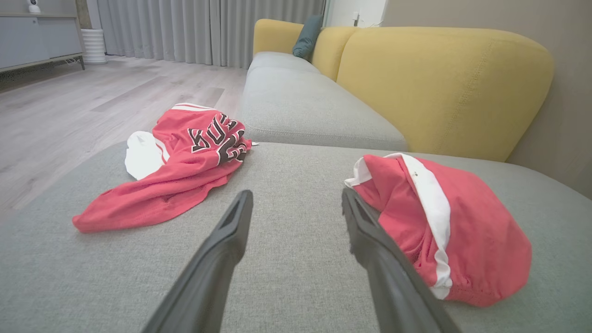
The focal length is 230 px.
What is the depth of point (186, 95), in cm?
193.2
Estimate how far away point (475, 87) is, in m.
0.593
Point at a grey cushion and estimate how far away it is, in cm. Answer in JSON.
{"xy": [87, 282], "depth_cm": 19.0}
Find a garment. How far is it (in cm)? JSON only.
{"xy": [200, 142], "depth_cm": 34.8}
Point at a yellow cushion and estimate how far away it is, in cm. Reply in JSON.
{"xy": [455, 81], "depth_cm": 62.5}
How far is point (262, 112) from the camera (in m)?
0.705
